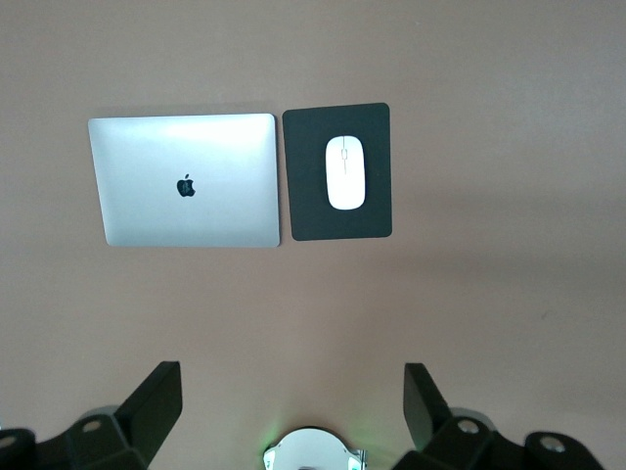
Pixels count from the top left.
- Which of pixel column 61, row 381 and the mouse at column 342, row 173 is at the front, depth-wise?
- The mouse at column 342, row 173
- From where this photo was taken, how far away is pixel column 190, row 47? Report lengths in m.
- Approximately 0.572 meters
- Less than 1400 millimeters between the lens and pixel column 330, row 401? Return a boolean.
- True
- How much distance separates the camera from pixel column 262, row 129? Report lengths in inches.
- Approximately 23.0 inches
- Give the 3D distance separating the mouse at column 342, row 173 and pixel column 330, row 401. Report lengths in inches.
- Approximately 16.6 inches
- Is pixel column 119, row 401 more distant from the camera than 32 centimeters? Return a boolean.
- True
